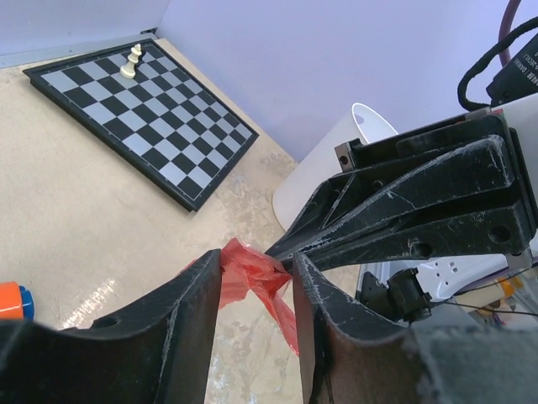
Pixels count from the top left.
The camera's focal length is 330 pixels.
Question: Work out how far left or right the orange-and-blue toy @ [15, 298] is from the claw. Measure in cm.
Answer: 21.9 cm left

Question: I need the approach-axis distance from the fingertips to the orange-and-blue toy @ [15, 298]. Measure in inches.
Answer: 2.0 in

